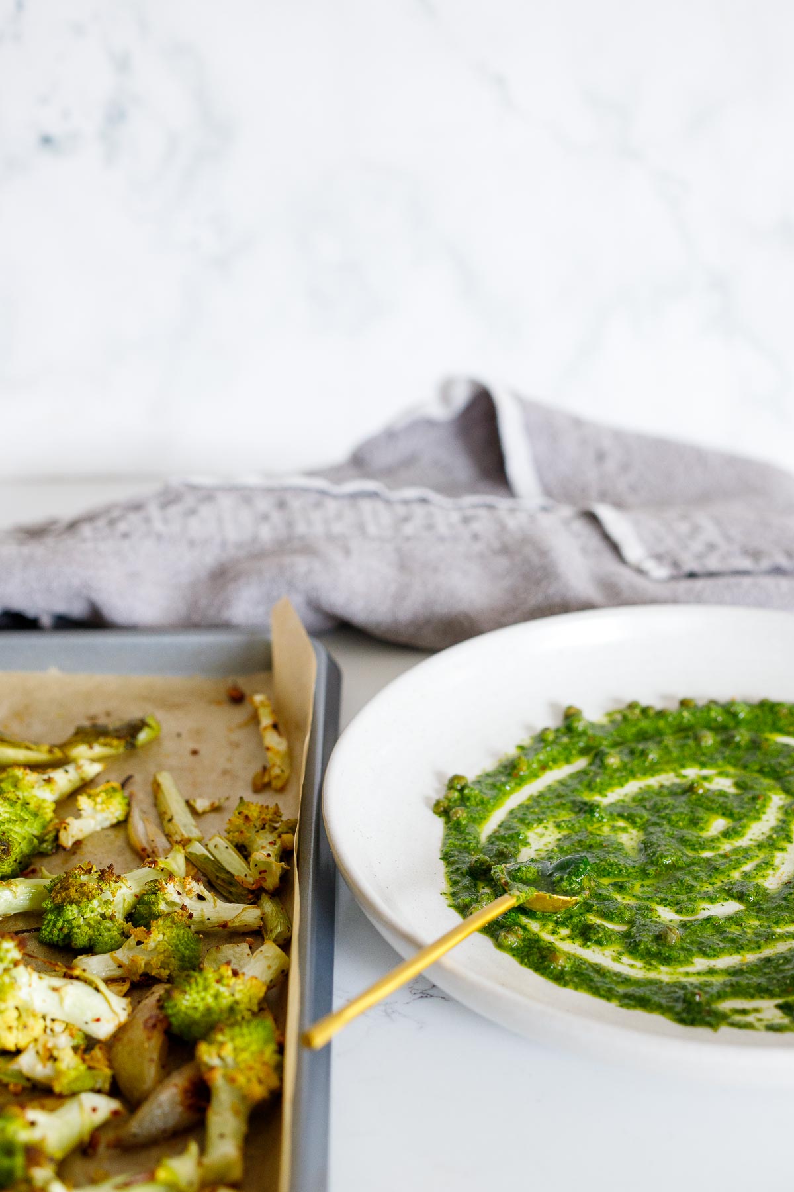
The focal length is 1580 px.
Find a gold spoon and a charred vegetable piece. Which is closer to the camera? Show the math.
Gold spoon: at (427, 959), depth: about 56.4 cm
Charred vegetable piece: at (98, 904), depth: about 65.4 cm
Depths: 56.4 < 65.4
Answer: gold spoon
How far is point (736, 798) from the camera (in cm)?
76.6
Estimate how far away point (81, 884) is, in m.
0.660
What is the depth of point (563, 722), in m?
0.845
